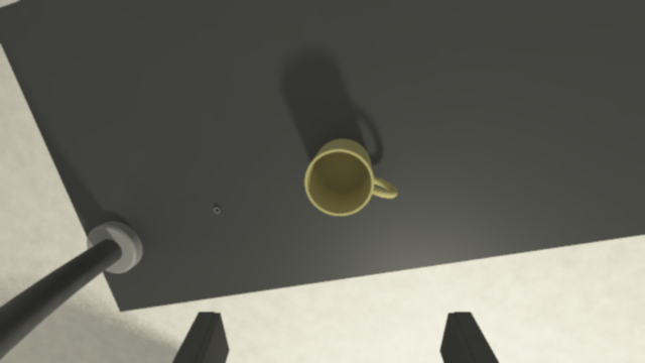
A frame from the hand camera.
How far must you still advance to be level with the mug seen at x=343, y=178?
A: 178 millimeters
B: 636 millimeters
C: 1201 millimeters
D: 337 millimeters
D
The surface at x=278, y=208 within 700 millimeters of the fingers' ends?
A: No
B: Yes
B
What forward advance puts the fingertips level with the surface at x=348, y=213?
A: 116 millimeters
B: 359 millimeters
C: 169 millimeters
D: 246 millimeters
D
